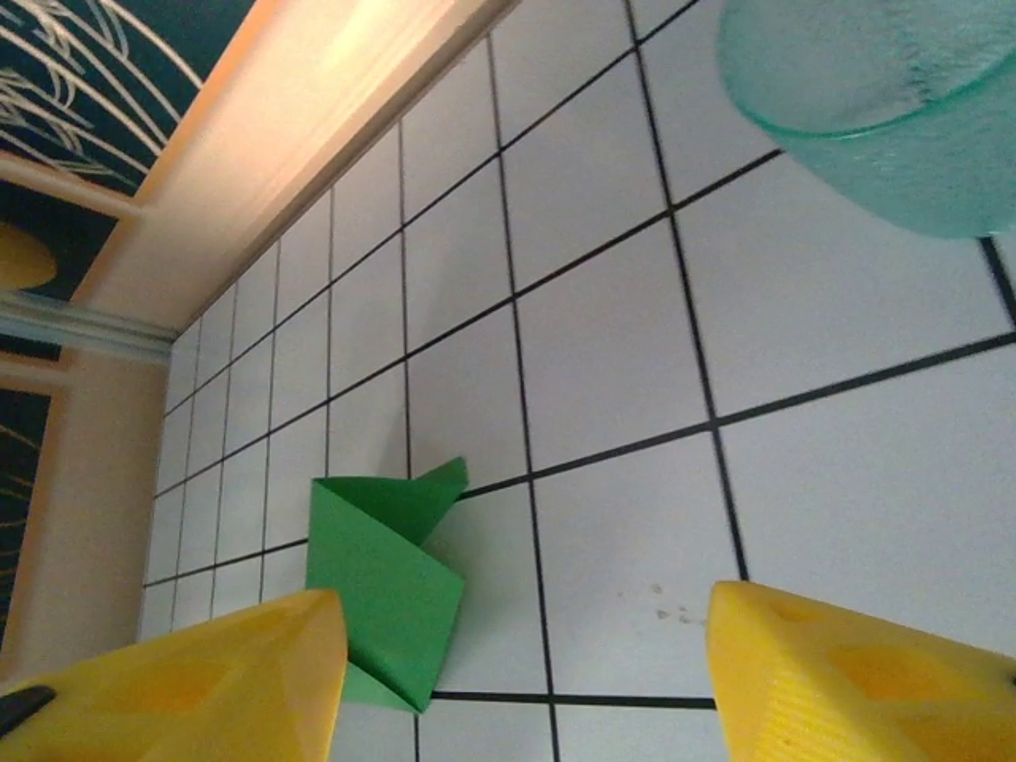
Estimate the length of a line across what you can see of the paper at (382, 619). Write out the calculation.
Real size ≈ 12.2 cm
Endpoints: (379, 704), (388, 478)
Apparent size = √((388 − 379)² + (704 − 478)²) = 226 px
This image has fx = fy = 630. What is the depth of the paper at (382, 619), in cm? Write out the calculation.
Depth = focal length × real size / apparent size = 630 × 12.2 / 226 = 34.0 cm
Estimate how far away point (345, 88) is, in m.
0.487
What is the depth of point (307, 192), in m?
0.582
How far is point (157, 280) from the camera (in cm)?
72.4
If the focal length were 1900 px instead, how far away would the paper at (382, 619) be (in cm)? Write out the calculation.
Depth = focal length × real size / apparent size = 1900 × 12.2 / 226 = 102.6 cm
